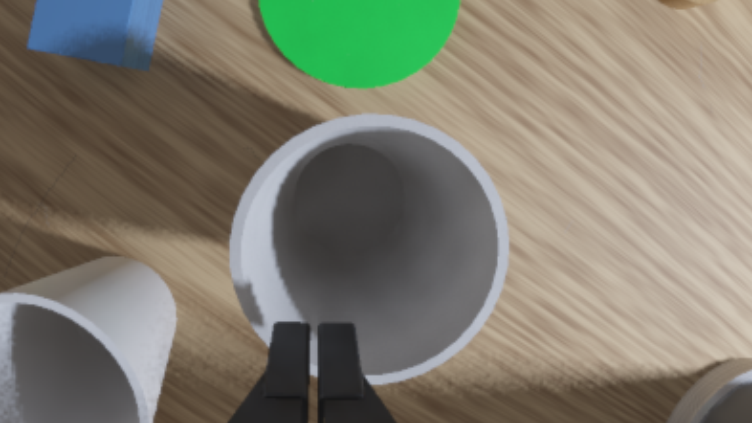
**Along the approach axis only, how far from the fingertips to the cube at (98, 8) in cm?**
approximately 7.7 centimetres

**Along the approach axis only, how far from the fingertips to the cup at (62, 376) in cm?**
approximately 7.7 centimetres

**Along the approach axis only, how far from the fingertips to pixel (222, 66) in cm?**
approximately 11.7 centimetres

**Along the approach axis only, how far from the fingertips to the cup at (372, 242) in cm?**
approximately 11.0 centimetres

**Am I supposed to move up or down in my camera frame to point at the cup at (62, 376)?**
down

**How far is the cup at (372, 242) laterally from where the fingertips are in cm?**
2.4 centimetres right

